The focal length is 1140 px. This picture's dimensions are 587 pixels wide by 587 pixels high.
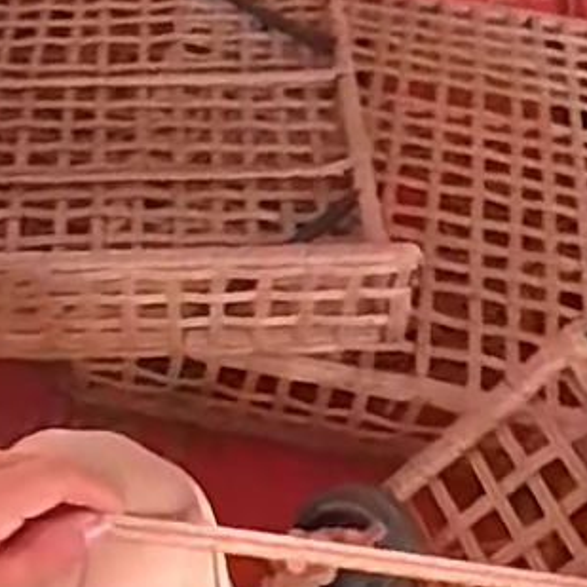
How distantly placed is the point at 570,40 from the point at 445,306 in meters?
0.387

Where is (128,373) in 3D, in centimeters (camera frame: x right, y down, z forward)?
(-15.3, 7.4, 104.6)

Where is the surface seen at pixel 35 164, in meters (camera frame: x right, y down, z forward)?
(-0.257, -0.129, 1.113)

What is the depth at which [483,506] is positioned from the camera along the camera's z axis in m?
0.888

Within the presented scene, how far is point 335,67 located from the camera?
1.228m

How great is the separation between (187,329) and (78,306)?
3.79 inches

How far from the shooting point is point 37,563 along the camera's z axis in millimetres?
488

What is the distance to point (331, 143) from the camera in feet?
3.771

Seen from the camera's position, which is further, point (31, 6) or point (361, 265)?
point (31, 6)

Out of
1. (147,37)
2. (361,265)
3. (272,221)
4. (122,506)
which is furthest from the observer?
(147,37)

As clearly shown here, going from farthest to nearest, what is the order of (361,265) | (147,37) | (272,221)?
(147,37), (272,221), (361,265)

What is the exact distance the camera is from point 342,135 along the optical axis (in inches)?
45.81

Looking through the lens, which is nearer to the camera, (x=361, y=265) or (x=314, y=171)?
(x=361, y=265)

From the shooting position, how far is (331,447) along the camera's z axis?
1112mm

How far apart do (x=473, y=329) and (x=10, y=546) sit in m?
0.667

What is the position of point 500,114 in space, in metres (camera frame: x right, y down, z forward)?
(0.221, -0.192, 1.240)

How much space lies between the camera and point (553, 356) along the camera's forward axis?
860 mm

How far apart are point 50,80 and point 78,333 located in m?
0.329

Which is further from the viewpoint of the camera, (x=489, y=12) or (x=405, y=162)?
(x=489, y=12)

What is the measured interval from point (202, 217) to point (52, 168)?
16.0cm

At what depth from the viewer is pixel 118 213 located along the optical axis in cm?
109.1

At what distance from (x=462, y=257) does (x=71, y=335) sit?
39.5 centimetres

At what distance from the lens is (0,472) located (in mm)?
478
